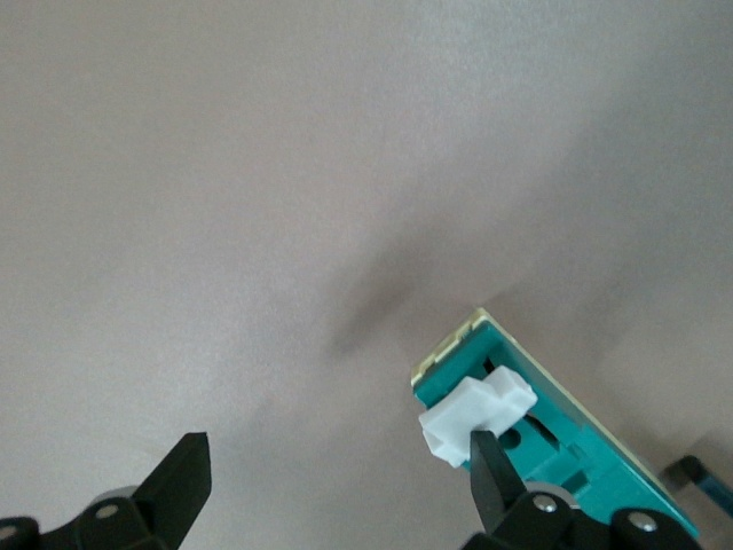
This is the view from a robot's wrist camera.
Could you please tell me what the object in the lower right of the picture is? It looks like a teal plastic device or housing with pale yellow edging and a white part on it, though I can't tell exactly what it is.
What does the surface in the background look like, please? Plain, smooth and greyish
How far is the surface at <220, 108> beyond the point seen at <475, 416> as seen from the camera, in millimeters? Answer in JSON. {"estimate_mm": 42}
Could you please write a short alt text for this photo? A robot gripper's black fingers reach toward a teal plastic object with a white piece on it, against a plain grey surface.
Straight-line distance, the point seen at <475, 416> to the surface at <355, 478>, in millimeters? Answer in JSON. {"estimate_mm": 95}
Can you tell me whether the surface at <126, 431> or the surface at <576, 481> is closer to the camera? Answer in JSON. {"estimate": "surface at <576, 481>"}
